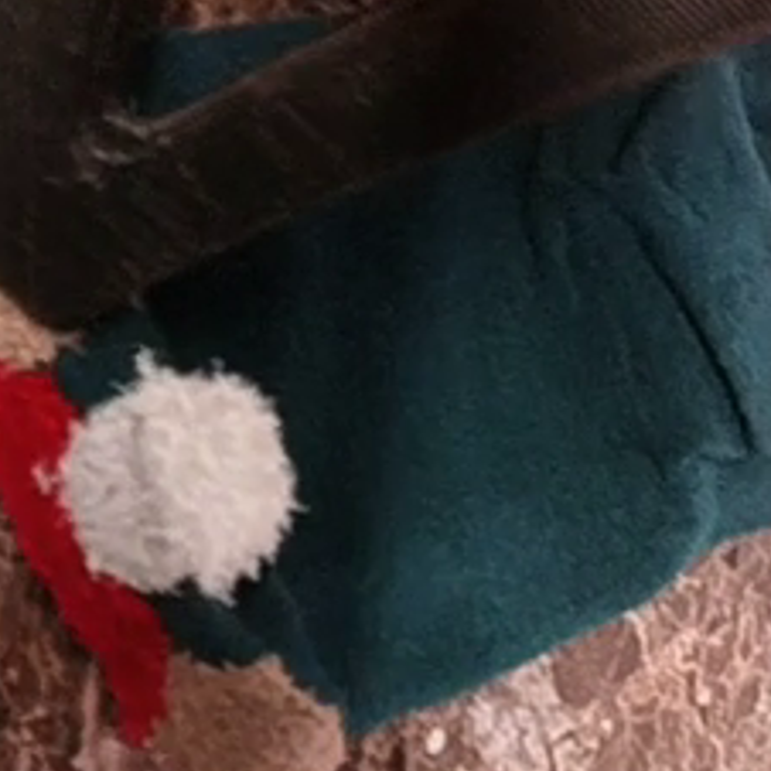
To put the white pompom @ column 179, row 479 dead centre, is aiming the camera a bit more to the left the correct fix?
yes
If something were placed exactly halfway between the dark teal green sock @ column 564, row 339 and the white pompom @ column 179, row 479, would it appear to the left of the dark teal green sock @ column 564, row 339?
yes
